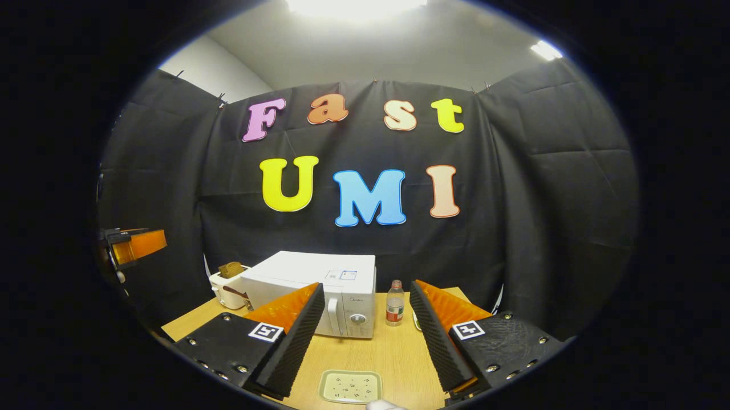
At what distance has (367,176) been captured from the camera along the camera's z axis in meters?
0.886

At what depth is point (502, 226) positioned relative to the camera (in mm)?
823

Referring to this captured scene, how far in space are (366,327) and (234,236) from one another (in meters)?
0.877

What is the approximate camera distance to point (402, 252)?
34.72 inches

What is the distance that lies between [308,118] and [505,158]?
1139 millimetres

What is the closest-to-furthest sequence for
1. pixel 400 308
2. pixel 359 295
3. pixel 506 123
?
pixel 359 295, pixel 400 308, pixel 506 123

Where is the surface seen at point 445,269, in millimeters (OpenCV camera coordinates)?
(423, 368, 866)

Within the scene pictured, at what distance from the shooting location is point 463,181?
883 millimetres

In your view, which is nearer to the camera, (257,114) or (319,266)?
(319,266)

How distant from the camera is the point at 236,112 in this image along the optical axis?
0.838 metres

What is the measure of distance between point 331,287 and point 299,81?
7.486 feet

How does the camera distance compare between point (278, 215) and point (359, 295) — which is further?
point (278, 215)

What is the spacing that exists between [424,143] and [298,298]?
3.224 feet

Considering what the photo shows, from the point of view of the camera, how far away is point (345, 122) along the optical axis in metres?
0.888

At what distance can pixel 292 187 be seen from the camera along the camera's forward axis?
2.876 ft

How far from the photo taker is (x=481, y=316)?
74mm

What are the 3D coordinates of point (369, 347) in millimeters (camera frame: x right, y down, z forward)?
(10, 481, 408)

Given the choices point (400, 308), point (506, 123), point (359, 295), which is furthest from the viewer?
point (506, 123)

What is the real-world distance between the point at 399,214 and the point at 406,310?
509 mm

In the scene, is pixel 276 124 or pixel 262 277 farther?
pixel 276 124

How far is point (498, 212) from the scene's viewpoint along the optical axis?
835mm

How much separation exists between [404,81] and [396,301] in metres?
1.368

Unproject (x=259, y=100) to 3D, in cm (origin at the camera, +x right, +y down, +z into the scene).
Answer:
(-72.2, -83.4, 86.7)
